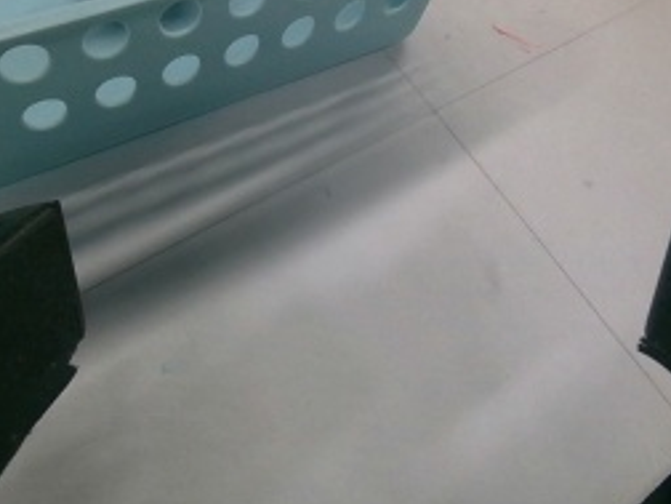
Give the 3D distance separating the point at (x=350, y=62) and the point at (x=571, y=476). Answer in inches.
4.8
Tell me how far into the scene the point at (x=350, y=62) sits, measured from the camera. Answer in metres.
0.167
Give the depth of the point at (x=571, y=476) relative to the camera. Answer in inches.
5.1
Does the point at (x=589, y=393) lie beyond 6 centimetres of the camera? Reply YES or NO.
YES
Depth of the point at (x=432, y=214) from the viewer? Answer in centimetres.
15.2
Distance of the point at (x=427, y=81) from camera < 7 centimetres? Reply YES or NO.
NO
